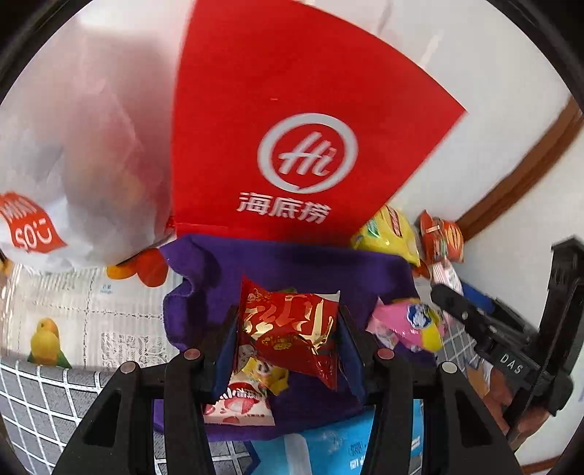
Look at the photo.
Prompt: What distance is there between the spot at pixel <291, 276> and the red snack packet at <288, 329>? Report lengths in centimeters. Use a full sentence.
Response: The vector from the spot at pixel <291, 276> to the red snack packet at <288, 329> has a length of 18.9 cm.

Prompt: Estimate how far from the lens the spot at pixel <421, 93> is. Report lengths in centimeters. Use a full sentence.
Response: The image puts the spot at pixel <421, 93> at a depth of 12.0 cm.

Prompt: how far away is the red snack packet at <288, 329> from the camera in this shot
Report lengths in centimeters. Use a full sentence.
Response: Judging by eye, the red snack packet at <288, 329> is 9.7 cm from the camera.

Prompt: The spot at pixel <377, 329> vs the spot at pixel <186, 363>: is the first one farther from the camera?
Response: yes

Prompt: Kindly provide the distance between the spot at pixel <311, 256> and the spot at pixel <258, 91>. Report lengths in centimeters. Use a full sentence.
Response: Measured point to point, the spot at pixel <311, 256> and the spot at pixel <258, 91> are 21.0 cm apart.

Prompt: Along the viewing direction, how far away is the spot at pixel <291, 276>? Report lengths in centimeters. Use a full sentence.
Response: The spot at pixel <291, 276> has a depth from the camera of 28.6 cm.

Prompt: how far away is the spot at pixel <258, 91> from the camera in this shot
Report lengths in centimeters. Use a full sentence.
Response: From the lens, the spot at pixel <258, 91> is about 11.9 cm away.

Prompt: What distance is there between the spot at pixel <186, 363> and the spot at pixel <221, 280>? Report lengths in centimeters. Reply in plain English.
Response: Straight-line distance, the spot at pixel <186, 363> to the spot at pixel <221, 280>: 19.1 cm.

